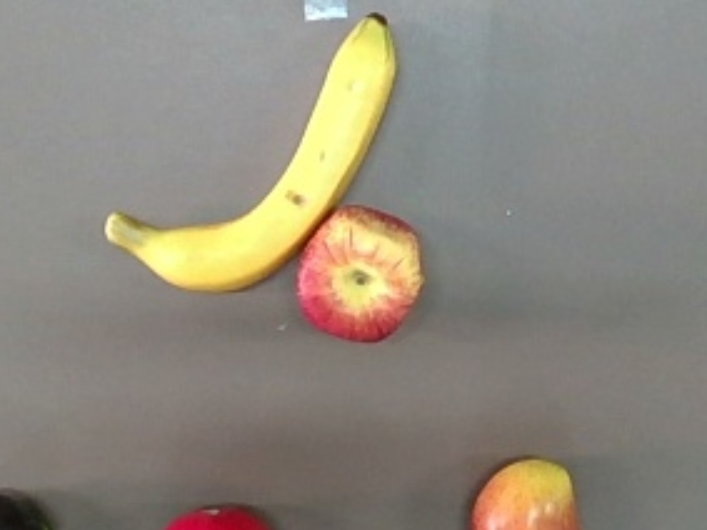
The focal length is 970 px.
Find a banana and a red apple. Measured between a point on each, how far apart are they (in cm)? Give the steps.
Banana: pixel (233, 253), depth ≈ 52.4 cm
Red apple: pixel (360, 276), depth ≈ 49.7 cm
Difference in the image plane ≈ 7.0 cm
Depth difference = 52.4 - 49.7 = 2.7 cm
Total distance = √(difference in the image plane² + depth difference²) = √(7.0² + 2.7²) = 7.5 cm
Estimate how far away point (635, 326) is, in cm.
55.9
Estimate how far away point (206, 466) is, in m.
0.579
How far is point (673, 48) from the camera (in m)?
0.532
